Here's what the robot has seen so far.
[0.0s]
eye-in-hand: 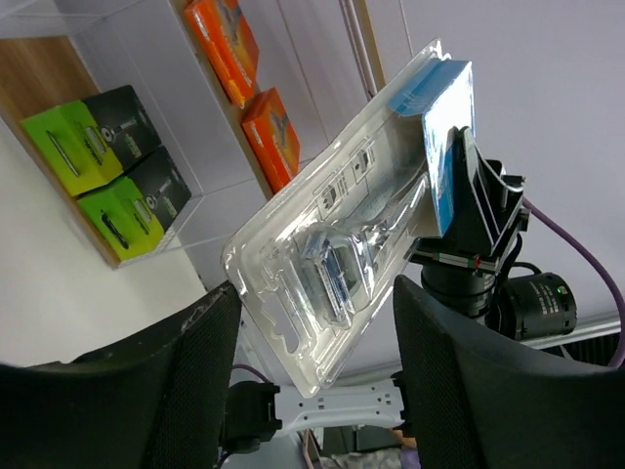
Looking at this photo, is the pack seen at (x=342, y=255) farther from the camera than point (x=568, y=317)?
no
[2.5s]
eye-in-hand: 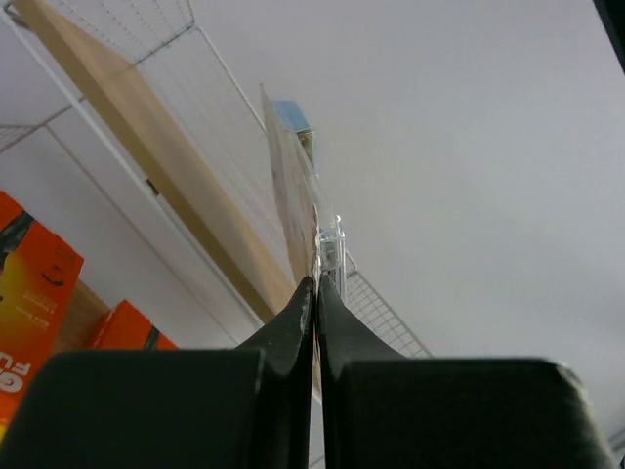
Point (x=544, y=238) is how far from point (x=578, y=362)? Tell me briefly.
About 8.7 inches apart.
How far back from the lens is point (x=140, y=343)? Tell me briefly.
Looks like 13.5 inches.
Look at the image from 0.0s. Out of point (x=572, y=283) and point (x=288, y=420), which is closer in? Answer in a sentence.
Point (x=288, y=420) is closer to the camera.
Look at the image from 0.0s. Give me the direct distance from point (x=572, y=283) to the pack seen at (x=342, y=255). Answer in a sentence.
My estimate is 32.1 inches.
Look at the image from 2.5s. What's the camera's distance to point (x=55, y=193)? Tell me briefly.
13.8 inches, roughly.
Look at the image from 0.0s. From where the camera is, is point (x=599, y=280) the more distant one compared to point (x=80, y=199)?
yes
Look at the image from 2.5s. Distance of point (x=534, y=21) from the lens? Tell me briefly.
18.2 inches or so.
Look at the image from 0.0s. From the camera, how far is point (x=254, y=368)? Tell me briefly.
33.8 inches, roughly.
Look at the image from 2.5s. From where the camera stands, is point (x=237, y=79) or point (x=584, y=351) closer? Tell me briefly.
point (x=237, y=79)
